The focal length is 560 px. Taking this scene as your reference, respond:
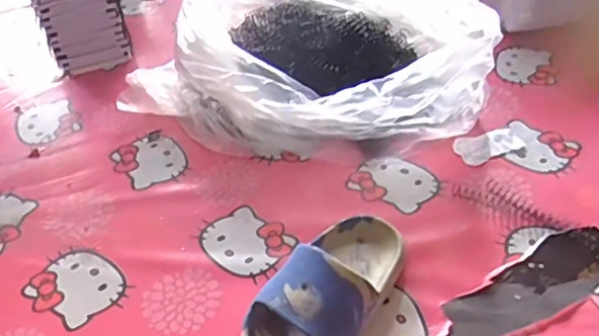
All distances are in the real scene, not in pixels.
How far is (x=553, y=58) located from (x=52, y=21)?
0.62 metres

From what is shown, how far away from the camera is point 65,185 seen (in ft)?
1.92

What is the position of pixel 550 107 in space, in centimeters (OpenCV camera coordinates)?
(28.0, -6.7, 65.5)

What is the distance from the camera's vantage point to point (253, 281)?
0.49m

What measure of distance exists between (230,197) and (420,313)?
8.44 inches

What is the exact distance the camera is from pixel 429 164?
1.963 ft

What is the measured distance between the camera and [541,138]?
0.63m

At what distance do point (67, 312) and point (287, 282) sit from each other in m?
0.20

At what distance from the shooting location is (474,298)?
48.3 centimetres

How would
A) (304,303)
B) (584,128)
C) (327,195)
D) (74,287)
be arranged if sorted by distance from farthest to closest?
(584,128) → (327,195) → (74,287) → (304,303)

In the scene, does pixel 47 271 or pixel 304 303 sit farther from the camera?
pixel 47 271

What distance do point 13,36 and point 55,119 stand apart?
0.25m

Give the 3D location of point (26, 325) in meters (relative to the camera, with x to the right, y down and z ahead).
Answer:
(-0.232, 0.134, 0.461)

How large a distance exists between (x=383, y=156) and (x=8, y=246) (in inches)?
15.25

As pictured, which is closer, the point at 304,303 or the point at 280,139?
the point at 304,303

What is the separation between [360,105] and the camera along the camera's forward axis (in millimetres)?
571

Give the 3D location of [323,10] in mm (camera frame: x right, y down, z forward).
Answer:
(29, -199, 723)

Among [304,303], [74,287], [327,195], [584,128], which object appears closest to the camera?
[304,303]

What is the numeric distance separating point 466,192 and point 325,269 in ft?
0.65

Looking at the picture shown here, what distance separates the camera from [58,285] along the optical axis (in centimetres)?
49.1

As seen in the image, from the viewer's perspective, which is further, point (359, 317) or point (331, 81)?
point (331, 81)

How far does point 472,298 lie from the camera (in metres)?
0.48

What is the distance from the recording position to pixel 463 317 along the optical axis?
468 millimetres
